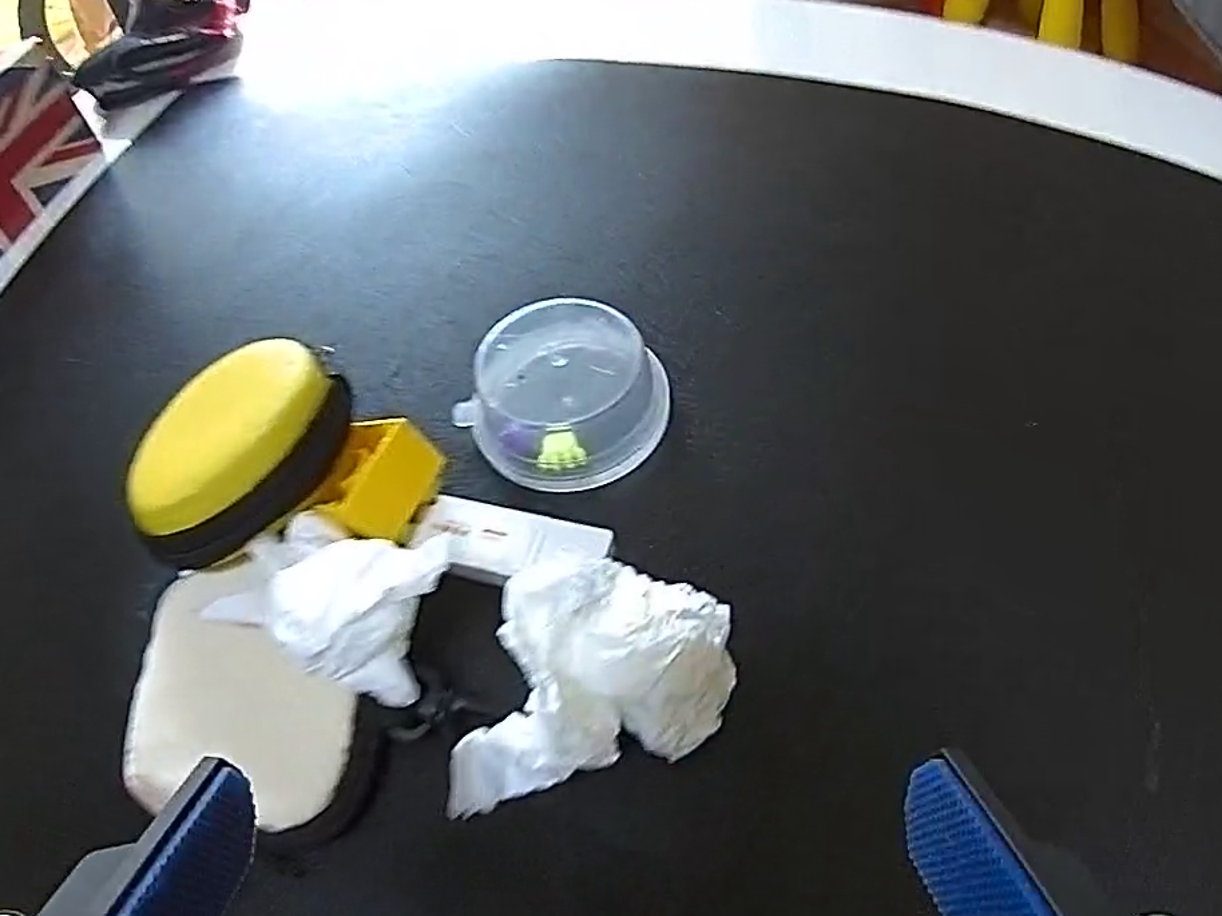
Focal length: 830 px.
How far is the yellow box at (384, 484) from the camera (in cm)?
23.0
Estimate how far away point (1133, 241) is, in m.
0.25
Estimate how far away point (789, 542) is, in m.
0.22
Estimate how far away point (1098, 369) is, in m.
0.23
